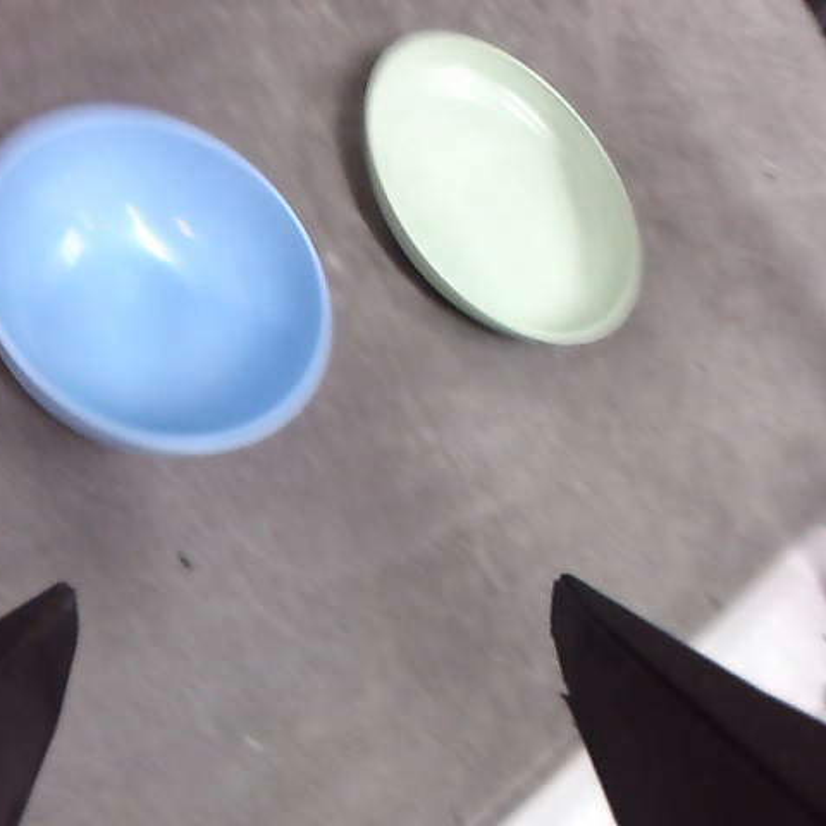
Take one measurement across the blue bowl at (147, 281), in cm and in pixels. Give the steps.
True size ≈ 13.8 cm
Edge pixels: (89, 106), (205, 454)
Size in pixels = √((205 - 89)² + (454 - 106)²) = 367 px
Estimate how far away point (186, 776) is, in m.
0.289
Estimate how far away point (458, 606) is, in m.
0.372
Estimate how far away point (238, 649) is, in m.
0.313
